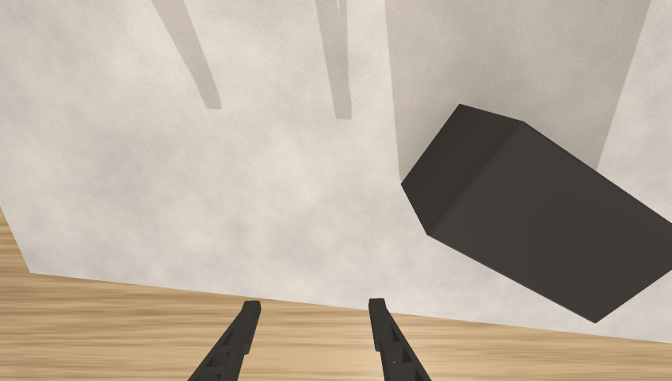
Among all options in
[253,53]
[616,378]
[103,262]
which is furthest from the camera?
[616,378]

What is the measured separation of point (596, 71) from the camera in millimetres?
133

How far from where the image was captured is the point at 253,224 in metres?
0.175

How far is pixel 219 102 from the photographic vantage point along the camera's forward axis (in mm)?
143

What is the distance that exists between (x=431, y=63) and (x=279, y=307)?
0.196 meters

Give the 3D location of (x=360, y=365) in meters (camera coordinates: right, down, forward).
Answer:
(0.022, 0.155, 0.234)

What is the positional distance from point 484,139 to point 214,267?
0.186 meters

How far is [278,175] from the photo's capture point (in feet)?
0.525

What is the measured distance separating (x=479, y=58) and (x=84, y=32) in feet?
0.646

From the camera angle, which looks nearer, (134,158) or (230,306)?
(134,158)

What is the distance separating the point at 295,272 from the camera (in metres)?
0.191

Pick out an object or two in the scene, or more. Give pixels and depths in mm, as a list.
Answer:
- block (536,213): 104 mm

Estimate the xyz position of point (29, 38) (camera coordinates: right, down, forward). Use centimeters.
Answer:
(-15.4, -7.6, 13.2)

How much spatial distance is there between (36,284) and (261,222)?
0.622 feet

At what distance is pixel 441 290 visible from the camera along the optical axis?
0.195 meters

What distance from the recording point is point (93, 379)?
251mm

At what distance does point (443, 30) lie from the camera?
127 millimetres

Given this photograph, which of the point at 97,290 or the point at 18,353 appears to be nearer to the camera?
the point at 97,290
